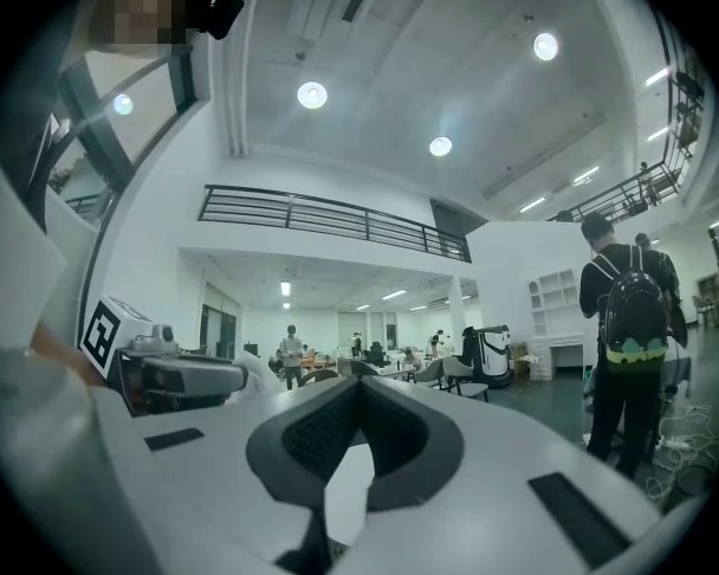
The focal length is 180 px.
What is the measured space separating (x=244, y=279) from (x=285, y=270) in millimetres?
1704

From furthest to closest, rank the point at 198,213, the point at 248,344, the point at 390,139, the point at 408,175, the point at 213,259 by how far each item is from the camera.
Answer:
the point at 248,344
the point at 408,175
the point at 390,139
the point at 213,259
the point at 198,213

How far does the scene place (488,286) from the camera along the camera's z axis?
4.811 m

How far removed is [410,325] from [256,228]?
7846 millimetres

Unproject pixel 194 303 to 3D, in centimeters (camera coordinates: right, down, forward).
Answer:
(-391.3, 38.7, 333.7)

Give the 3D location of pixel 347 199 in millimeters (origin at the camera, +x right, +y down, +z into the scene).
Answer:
(-329, -2370, 4512)

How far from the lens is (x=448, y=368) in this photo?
234.6cm

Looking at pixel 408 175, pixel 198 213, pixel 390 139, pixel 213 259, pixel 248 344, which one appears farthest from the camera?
pixel 248 344

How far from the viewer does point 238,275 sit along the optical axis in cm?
466.8

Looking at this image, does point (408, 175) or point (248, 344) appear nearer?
point (408, 175)

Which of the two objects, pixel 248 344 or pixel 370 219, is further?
pixel 248 344

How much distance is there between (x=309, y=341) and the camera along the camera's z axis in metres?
8.131

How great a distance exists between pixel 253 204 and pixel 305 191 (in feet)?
4.373

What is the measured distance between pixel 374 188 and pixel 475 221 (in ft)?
20.141

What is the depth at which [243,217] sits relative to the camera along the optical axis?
11.026 ft

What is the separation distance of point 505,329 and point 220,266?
7.700 meters

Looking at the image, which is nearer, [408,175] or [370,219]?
[370,219]

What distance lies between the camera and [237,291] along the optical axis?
596.2 centimetres

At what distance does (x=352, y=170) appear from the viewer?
489.3cm

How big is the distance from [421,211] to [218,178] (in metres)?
6.033

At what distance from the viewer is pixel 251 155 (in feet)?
12.364

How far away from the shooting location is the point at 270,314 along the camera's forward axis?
773.3 cm

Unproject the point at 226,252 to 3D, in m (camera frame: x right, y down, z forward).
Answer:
(-2.604, -0.683, 2.992)
